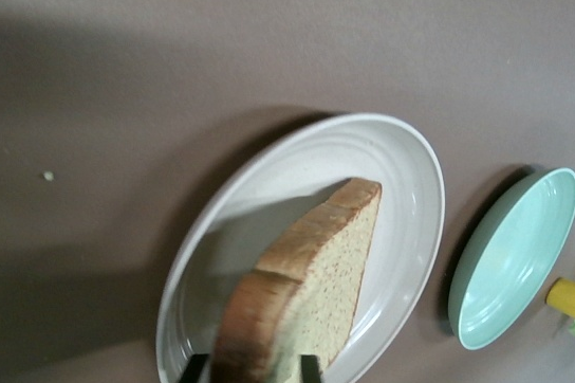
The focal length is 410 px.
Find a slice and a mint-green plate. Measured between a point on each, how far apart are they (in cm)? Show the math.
Slice: pixel (292, 308), depth: about 14.3 cm
Mint-green plate: pixel (511, 254), depth: about 44.3 cm
Gap across the image: about 24.7 cm
Depth gap = 44.3 - 14.3 = 30.0 cm
Total distance = sqrt(gap across the image^2 + depth gap^2) = sqrt(24.7^2 + 30.0^2) = 38.9 cm
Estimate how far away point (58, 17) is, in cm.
13.2
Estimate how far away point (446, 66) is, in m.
0.256
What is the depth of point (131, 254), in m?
0.182
